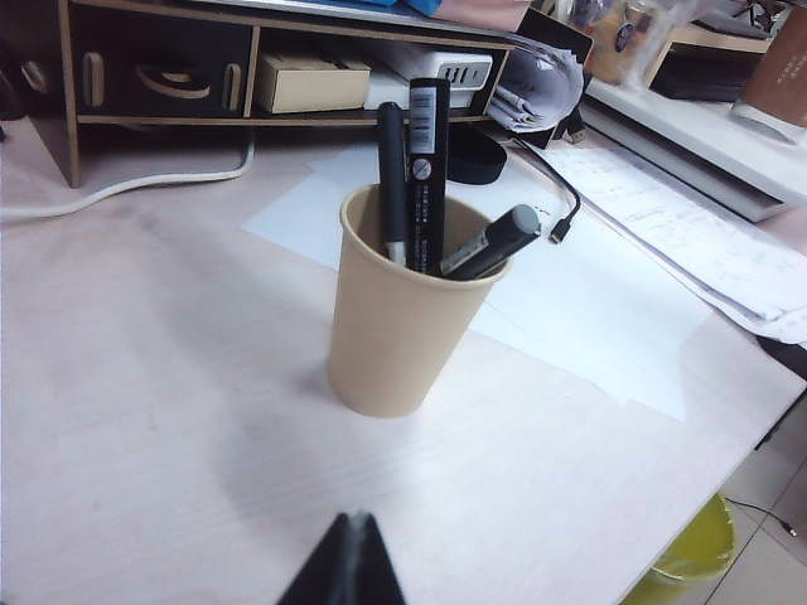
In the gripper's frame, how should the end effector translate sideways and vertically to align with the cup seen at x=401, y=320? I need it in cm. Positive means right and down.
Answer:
[0.3, 3.4]
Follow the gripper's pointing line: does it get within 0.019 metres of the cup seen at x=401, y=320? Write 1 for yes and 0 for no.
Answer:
0
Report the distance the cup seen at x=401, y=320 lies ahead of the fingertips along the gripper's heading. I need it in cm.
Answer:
12.6
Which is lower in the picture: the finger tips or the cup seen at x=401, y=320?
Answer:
the finger tips
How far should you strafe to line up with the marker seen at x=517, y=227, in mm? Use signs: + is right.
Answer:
44
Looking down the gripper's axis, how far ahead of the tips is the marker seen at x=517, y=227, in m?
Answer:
0.124
